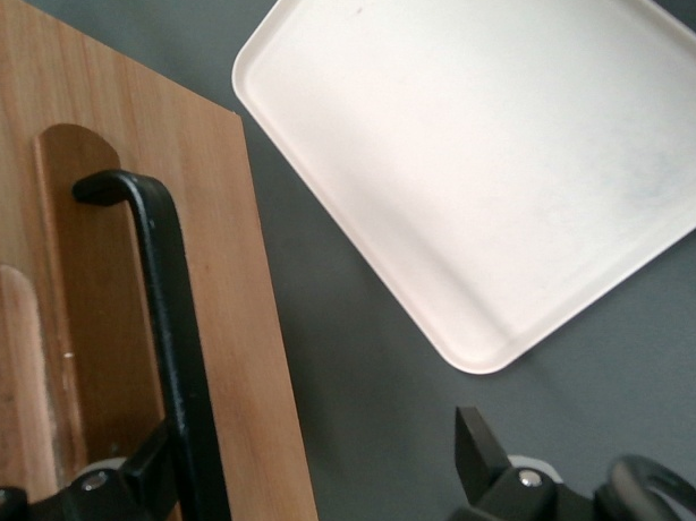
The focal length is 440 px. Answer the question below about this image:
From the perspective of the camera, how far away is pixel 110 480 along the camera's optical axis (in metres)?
0.097

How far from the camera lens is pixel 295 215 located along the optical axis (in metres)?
0.421

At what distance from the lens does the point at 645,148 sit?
305 millimetres

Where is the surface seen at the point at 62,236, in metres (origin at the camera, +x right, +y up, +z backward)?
(-0.098, 0.008, -0.149)

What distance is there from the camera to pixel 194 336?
13.1cm

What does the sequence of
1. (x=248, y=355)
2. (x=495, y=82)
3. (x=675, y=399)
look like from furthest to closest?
(x=495, y=82) > (x=675, y=399) > (x=248, y=355)

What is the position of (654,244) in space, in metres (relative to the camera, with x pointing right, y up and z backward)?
(0.215, 0.011, -0.303)

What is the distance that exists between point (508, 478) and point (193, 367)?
89 mm

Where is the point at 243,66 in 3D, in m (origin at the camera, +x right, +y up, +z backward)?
(-0.106, 0.196, -0.441)

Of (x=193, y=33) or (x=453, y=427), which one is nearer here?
(x=453, y=427)

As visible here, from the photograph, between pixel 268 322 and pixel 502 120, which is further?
pixel 502 120

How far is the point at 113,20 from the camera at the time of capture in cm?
52.3

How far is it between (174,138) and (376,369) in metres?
0.254

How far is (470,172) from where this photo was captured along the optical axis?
1.163ft

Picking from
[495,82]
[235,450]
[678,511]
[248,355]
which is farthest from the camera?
[495,82]

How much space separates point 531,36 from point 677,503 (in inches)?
12.79

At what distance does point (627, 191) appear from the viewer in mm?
310

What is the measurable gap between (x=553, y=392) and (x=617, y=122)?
0.670ft

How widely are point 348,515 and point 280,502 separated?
20.6 cm

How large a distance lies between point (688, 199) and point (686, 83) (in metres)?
0.080

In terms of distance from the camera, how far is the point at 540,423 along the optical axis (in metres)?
0.332

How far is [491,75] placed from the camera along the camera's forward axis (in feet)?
1.143

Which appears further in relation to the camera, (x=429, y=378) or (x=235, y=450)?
(x=429, y=378)
